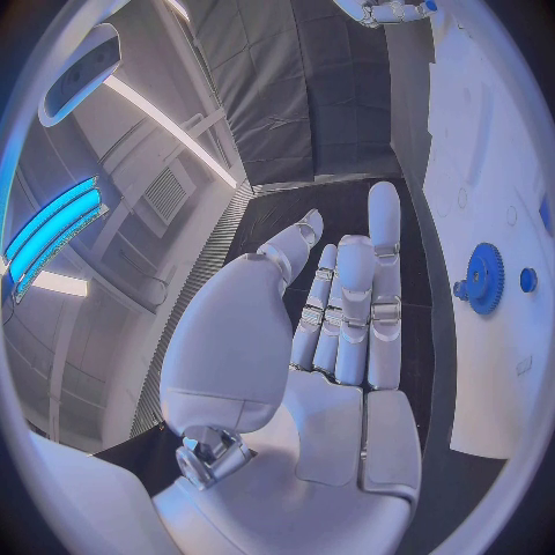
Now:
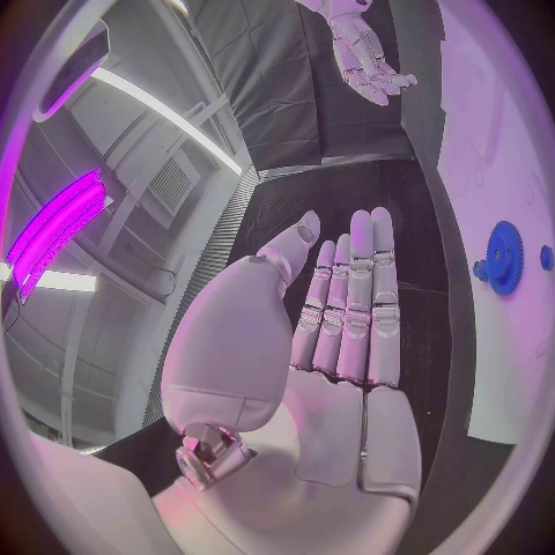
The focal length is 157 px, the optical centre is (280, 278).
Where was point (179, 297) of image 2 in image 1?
[170, 308]
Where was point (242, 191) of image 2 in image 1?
[235, 205]
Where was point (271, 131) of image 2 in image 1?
[266, 147]
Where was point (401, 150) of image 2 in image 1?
[390, 170]
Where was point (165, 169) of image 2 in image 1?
[161, 178]
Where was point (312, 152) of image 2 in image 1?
[305, 169]
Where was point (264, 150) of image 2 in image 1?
[258, 166]
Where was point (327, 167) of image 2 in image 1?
[320, 184]
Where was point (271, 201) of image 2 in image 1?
[264, 216]
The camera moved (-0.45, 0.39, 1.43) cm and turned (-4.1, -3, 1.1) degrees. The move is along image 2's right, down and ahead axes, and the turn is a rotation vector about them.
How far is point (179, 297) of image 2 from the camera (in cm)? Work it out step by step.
In image 1: (170, 308)
Lens distortion: too large to triangulate
Estimated depth ≈ 154.6 cm
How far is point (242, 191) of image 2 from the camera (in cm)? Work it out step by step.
In image 1: (235, 205)
Lens distortion: too large to triangulate
Estimated depth ≈ 167.2 cm
